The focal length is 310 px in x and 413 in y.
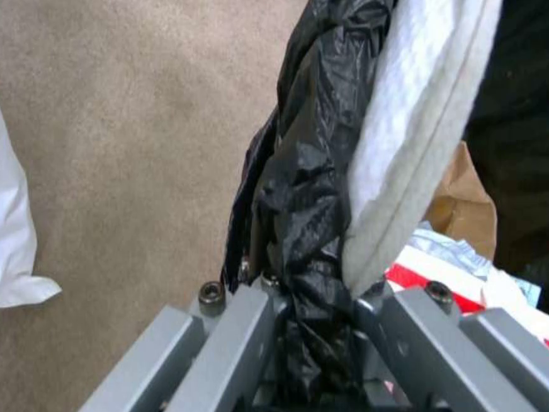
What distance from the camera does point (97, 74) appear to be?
61.7cm

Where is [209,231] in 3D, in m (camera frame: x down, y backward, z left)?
(0.038, -0.622, 0.130)

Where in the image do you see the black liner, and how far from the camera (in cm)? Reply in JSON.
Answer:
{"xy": [315, 187], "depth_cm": 9.7}

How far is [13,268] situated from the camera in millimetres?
402

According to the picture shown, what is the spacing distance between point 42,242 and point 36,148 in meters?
0.128

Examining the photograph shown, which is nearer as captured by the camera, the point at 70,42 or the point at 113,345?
the point at 113,345

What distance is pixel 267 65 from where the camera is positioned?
929mm

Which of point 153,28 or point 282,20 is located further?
point 282,20

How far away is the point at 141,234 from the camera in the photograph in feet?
1.802

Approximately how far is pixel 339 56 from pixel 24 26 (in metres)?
0.741

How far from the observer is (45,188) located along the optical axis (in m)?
0.496

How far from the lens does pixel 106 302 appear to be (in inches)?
19.41

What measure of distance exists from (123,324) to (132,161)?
22.6 cm

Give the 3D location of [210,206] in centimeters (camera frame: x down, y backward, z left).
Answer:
(0.0, -63.8, 13.2)

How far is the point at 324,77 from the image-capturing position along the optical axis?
0.334 ft

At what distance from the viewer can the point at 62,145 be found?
532 millimetres

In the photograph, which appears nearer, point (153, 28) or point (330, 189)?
point (330, 189)

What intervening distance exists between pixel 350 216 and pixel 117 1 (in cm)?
83.9
